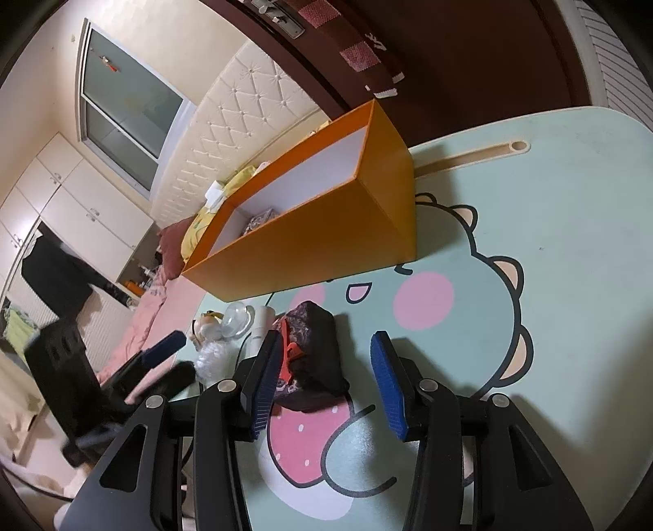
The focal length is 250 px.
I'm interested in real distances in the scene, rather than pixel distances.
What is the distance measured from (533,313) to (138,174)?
2.085m

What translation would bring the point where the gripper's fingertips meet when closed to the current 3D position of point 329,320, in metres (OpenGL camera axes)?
(0.002, 0.007, -0.026)

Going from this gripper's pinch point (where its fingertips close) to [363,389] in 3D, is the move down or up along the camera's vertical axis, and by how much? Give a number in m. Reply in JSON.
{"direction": "down", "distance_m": 0.023}

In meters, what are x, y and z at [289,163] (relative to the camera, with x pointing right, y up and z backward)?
(-0.037, 0.114, -0.241)

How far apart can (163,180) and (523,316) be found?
5.632 ft

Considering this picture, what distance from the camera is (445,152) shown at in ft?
0.608

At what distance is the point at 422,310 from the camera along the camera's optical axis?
12.4cm

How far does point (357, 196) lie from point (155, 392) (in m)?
0.188

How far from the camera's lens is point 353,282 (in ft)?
0.561

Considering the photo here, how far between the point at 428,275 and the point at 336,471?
117 mm

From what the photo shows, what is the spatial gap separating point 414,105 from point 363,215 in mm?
655

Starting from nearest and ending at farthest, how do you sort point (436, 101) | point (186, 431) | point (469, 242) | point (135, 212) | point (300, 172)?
point (186, 431), point (469, 242), point (300, 172), point (436, 101), point (135, 212)

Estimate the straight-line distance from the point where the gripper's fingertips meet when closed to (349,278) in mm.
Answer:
59

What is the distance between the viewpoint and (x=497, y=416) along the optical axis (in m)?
0.056

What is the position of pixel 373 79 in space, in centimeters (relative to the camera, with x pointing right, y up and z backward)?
(11.3, 45.5, -45.2)

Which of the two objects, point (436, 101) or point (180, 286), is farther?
point (180, 286)

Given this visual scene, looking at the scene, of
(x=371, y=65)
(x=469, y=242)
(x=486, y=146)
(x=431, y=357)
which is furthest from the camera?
(x=371, y=65)

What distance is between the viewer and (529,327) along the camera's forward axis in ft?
0.263

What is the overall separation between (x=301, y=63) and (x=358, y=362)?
2.487 ft

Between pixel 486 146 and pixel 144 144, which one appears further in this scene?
pixel 144 144

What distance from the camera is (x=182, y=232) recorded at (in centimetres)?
125.2

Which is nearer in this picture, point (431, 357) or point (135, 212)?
point (431, 357)

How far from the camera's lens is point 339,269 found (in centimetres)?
17.0

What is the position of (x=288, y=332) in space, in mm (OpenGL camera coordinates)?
(-21, -33, -139)

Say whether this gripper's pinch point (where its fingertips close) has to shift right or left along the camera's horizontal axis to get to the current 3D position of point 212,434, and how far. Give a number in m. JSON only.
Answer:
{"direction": "left", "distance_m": 0.032}

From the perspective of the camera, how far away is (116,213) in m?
1.471

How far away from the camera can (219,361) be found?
7.22 inches
